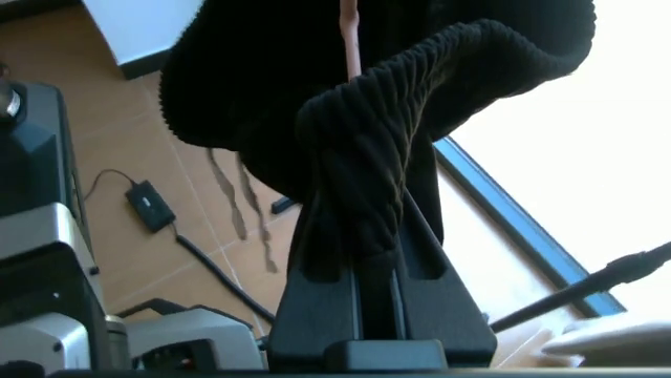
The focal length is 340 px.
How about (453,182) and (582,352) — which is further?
(453,182)

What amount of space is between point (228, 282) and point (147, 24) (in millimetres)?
1323

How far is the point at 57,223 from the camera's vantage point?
36.1 centimetres

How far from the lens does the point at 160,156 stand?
1.468 meters

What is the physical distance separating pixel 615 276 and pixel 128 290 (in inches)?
52.29

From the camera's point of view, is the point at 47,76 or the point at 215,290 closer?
the point at 215,290

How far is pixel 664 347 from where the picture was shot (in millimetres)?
808

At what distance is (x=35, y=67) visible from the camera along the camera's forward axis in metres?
1.710

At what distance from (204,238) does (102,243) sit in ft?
1.234

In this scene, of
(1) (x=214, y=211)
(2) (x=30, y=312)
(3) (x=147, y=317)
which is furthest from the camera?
(1) (x=214, y=211)

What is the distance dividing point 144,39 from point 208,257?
118.8cm

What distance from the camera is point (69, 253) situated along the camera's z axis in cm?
35.5

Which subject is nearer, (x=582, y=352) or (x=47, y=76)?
(x=582, y=352)

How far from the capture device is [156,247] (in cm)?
125.4

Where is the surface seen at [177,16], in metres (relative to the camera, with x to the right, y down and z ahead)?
(-0.780, -0.867, 1.685)

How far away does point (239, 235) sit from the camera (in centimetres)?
129.2

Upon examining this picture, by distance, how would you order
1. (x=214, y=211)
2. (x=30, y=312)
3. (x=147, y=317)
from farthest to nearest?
(x=214, y=211)
(x=147, y=317)
(x=30, y=312)

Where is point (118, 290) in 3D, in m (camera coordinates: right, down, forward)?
(-0.744, 0.354, 1.164)

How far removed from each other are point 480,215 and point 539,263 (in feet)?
0.854

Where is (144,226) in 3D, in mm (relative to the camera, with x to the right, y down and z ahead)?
(-727, 145, 1294)

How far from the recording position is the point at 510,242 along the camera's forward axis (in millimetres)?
1261

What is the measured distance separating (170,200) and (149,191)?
8.7 centimetres

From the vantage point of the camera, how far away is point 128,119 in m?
1.567
